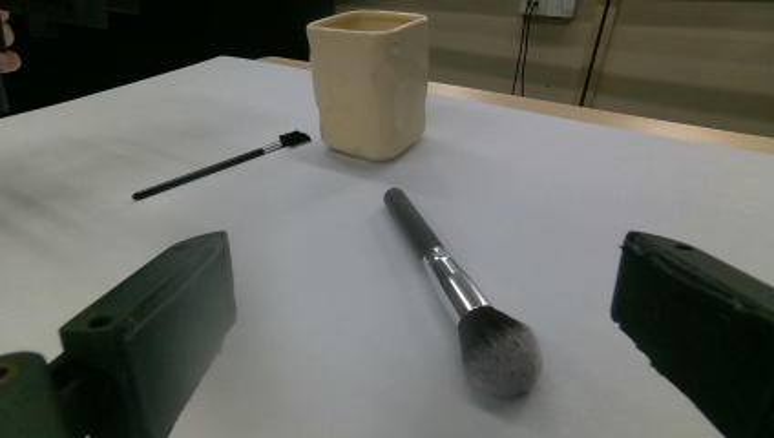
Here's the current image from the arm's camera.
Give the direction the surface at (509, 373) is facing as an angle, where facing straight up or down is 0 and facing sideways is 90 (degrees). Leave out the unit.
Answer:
65
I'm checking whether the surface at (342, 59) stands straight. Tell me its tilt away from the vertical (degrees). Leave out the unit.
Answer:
2
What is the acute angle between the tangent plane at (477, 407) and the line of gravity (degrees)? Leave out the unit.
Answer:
90
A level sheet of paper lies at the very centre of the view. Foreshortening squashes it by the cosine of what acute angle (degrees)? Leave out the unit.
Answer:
54
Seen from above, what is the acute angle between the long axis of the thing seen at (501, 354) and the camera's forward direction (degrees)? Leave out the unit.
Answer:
14
